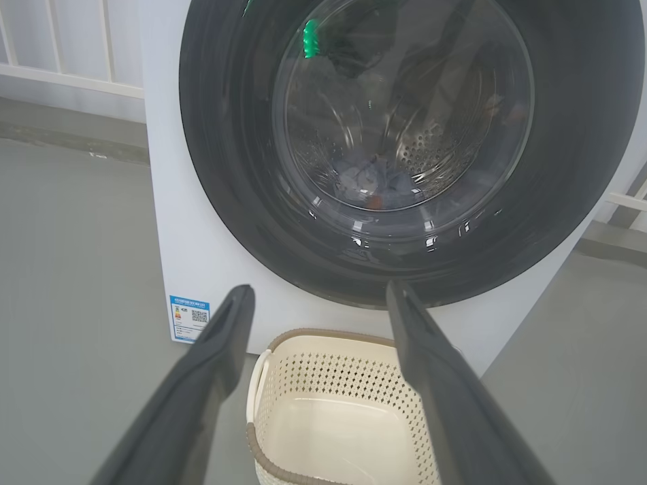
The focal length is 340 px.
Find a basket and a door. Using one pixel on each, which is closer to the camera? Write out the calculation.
Basket: pixel (330, 377), depth ≈ 56.3 cm
Door: pixel (235, 166), depth ≈ 38.7 cm
Comparison: 38.7 < 56.3
Closer to the camera: door
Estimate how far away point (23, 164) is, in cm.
98.7
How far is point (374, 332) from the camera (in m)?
0.554
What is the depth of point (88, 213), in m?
0.874
